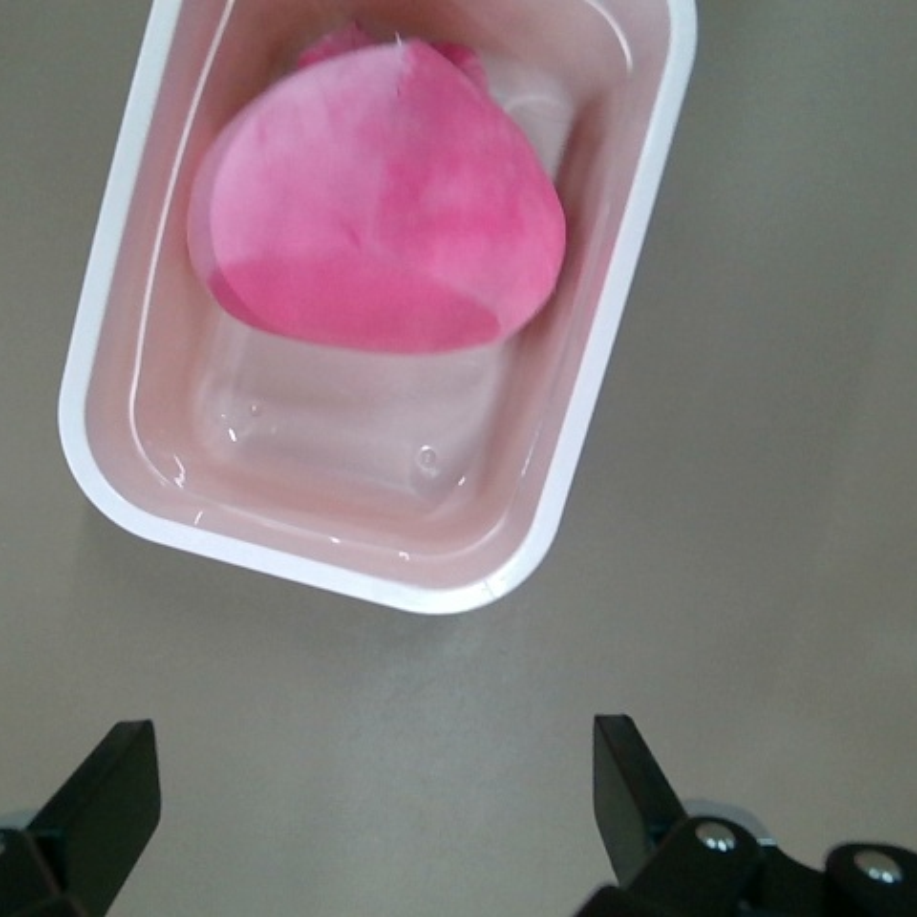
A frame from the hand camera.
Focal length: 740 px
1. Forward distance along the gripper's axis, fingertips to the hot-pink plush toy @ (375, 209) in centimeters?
I'd say 17.9 cm.
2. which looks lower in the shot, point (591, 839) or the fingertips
Point (591, 839) is lower in the shot.
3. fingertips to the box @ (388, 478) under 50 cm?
Yes
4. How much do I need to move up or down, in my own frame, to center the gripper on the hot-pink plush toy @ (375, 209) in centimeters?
Around 15.1 cm up, I think.
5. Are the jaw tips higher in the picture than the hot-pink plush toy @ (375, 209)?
No.
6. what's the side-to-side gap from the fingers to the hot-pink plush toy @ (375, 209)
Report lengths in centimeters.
0.9 cm to the left, approximately.
